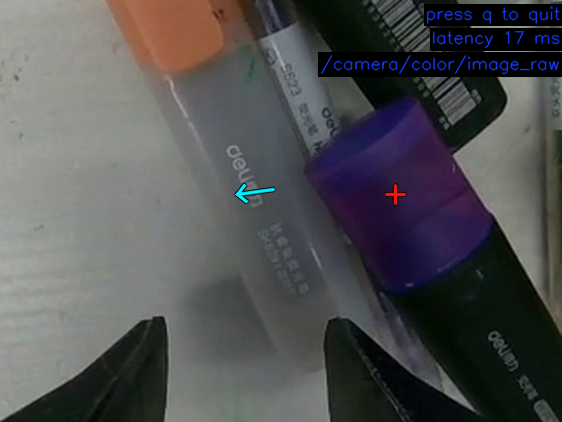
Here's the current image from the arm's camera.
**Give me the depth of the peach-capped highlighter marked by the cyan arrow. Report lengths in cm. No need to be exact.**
15 centimetres

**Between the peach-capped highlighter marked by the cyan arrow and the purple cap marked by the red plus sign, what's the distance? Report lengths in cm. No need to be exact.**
3 centimetres

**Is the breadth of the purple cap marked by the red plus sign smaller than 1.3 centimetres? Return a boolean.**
False

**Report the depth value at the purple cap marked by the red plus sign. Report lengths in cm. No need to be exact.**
13 centimetres

